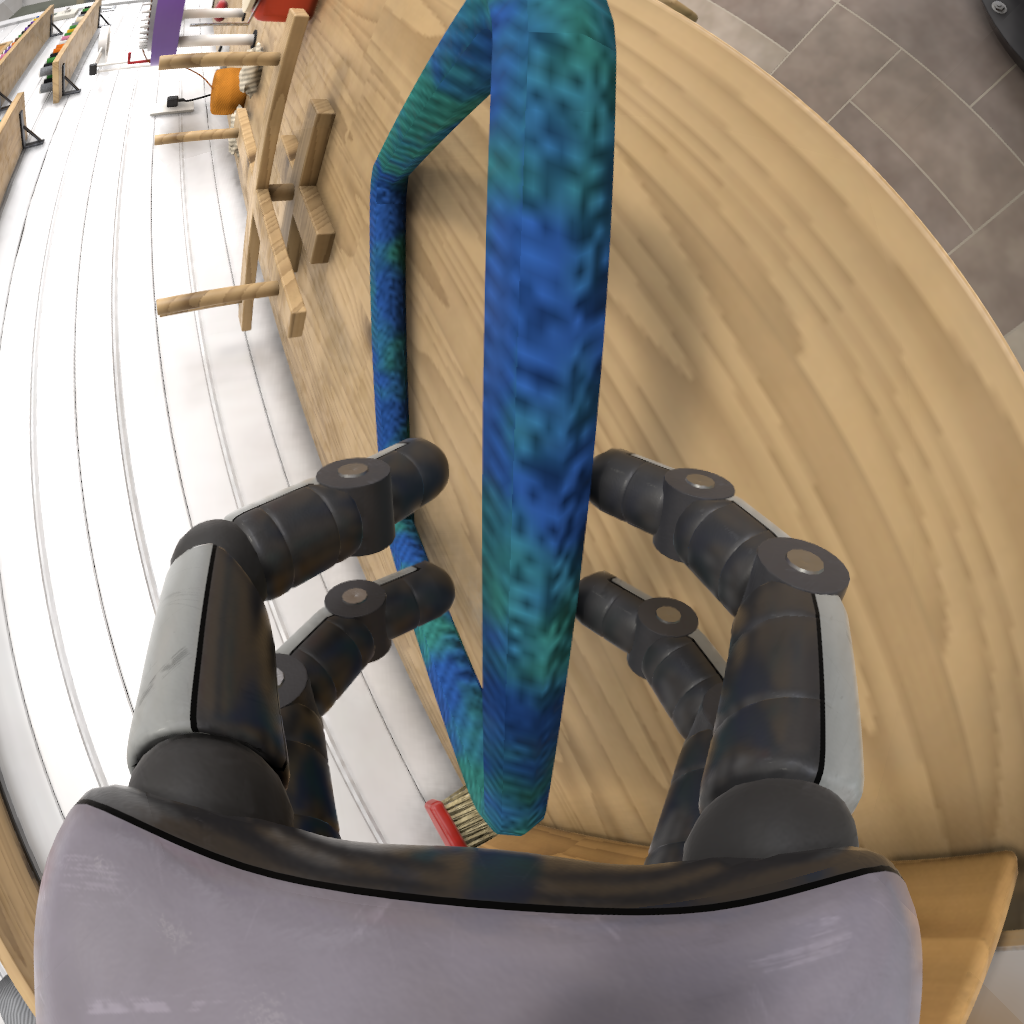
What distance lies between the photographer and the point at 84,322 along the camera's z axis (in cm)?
53.8

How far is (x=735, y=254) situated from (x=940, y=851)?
25.1 centimetres

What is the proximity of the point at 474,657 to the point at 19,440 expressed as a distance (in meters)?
0.645

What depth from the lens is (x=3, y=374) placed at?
17.72 inches

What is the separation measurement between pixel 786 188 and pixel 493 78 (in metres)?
0.112

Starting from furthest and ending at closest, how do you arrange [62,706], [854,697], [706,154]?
[62,706] > [706,154] > [854,697]

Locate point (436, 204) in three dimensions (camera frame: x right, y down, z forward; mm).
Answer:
(-48, -196, 285)

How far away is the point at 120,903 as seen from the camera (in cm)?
2.1

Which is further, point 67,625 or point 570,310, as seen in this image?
point 67,625

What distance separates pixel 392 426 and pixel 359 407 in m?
0.118

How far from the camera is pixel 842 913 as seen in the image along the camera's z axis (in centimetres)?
2.3

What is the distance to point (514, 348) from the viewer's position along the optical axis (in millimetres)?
93

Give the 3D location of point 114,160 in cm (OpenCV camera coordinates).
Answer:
(-83.2, -73.6, 66.0)

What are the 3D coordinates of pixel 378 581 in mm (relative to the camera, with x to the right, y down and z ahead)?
(-36, 19, 133)

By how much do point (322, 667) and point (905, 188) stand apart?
0.972 m

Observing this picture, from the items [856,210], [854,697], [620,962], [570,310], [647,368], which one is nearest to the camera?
[620,962]

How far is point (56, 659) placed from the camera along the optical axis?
389 mm

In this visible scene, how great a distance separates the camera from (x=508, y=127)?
0.249ft

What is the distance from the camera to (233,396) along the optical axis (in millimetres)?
614

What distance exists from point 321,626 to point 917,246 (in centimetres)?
19.4

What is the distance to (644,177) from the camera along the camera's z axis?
0.170 meters

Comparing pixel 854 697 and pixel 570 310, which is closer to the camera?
pixel 854 697

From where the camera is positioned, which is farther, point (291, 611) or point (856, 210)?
point (291, 611)
